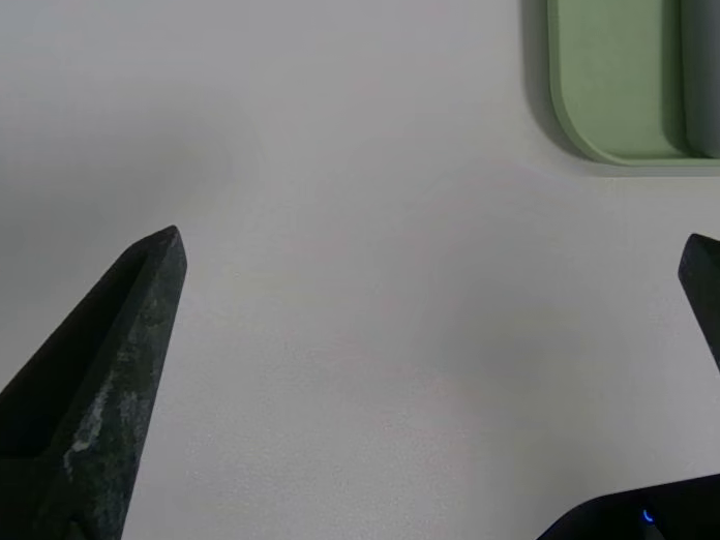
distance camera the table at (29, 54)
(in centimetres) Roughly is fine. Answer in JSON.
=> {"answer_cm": 22}
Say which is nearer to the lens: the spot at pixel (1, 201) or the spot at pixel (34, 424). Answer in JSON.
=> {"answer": "spot at pixel (34, 424)"}
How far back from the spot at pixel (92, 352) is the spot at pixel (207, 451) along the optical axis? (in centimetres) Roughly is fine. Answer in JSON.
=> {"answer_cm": 15}
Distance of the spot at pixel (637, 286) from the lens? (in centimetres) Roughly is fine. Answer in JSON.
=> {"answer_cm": 29}
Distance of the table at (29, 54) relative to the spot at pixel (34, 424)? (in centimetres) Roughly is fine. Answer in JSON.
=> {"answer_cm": 18}
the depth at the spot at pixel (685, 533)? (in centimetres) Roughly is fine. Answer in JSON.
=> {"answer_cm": 41}
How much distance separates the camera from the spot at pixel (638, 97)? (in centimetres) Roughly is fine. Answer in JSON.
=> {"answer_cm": 28}
